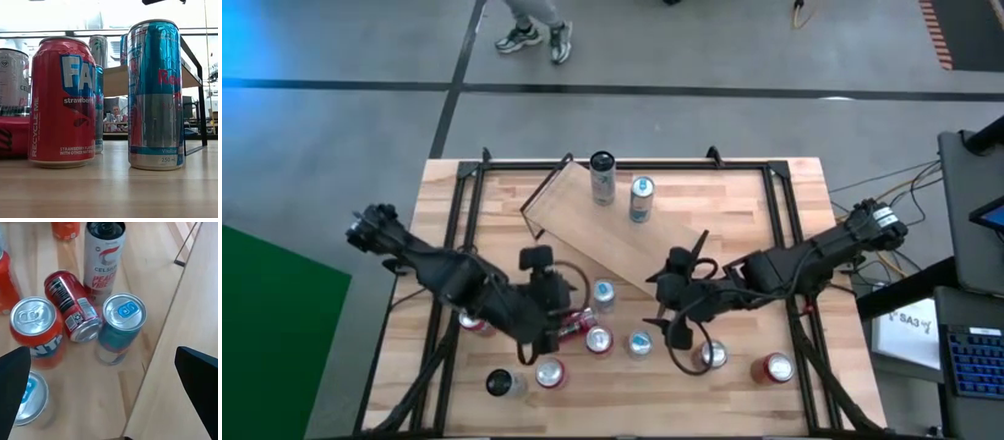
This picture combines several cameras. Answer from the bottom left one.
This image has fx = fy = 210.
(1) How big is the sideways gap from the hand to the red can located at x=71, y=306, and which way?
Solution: Estimate: 3.7 centimeters to the left.
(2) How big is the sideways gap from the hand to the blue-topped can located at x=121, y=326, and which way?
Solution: Estimate: 2.7 centimeters to the right.
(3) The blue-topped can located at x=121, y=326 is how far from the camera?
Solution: Estimated at 24.0 centimeters.
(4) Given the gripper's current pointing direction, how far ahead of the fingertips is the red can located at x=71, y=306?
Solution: Roughly 21.8 centimeters.
